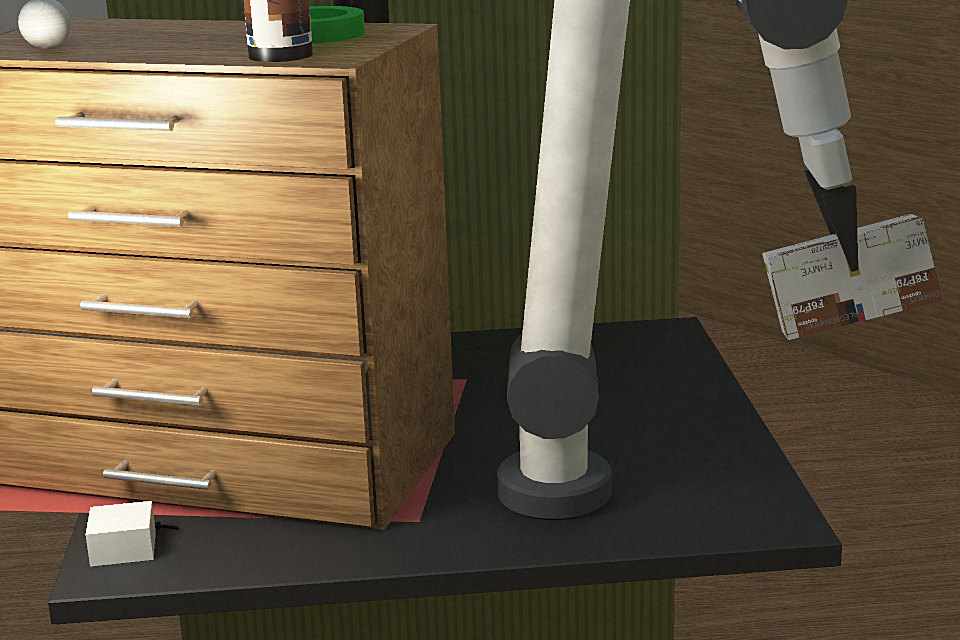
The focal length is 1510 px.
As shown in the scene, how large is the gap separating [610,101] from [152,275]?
1.764 ft

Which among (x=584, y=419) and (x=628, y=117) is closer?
(x=584, y=419)

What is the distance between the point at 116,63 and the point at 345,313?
0.36 m

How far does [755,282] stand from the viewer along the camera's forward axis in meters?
4.63

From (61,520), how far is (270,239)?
2277 millimetres

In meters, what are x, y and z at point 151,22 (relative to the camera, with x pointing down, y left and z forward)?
(-0.365, 0.403, 1.854)

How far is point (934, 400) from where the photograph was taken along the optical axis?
4162 mm

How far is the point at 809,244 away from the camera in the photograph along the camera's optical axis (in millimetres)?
1671

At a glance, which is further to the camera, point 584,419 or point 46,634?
point 46,634

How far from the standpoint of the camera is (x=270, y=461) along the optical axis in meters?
1.71

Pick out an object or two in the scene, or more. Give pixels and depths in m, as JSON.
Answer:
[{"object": "ball", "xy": [44, 23], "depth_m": 1.670}]

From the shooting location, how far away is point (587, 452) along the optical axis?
69.40 inches

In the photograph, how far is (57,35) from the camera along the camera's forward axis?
168.3 centimetres

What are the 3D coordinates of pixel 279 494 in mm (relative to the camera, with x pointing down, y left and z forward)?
(199, 229, 1726)

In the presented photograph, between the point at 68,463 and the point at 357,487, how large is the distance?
1.209 feet

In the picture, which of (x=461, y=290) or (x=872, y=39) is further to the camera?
(x=872, y=39)

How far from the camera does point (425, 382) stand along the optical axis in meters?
1.82

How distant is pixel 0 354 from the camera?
1.77m
